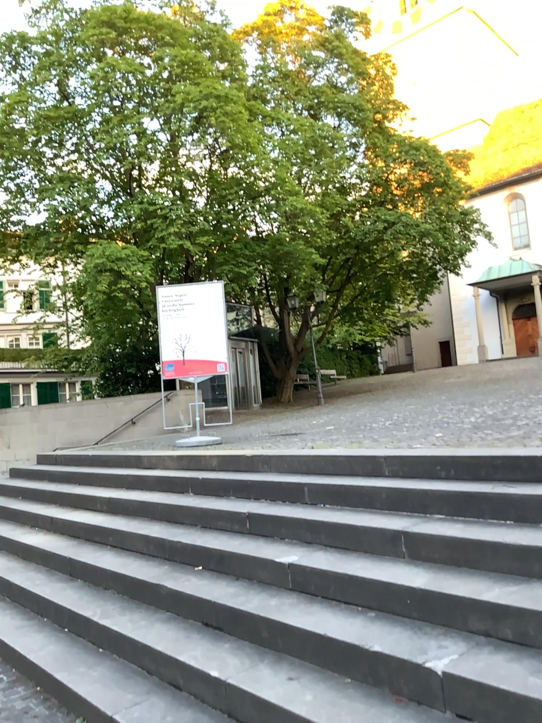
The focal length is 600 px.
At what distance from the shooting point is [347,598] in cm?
288

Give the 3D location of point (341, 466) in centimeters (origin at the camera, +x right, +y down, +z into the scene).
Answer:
(49, 77, 412)

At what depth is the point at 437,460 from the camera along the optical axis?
11.8 ft

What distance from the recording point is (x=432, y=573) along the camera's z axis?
271 cm

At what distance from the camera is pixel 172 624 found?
3.30m

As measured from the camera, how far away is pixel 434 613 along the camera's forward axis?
2.53 metres

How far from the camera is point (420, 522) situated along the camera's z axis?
10.3 feet

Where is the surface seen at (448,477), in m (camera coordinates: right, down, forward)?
(1.03, 0.71, 3.46)

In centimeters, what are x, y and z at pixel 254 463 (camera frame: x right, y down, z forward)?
(-12, 86, 473)

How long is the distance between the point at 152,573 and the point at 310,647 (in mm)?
1580

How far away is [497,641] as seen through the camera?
2289mm

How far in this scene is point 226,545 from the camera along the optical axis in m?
3.75

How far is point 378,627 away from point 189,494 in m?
2.53

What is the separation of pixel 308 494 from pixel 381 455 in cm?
56

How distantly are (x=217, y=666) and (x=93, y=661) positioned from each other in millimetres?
991

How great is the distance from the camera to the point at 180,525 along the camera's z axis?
14.4ft
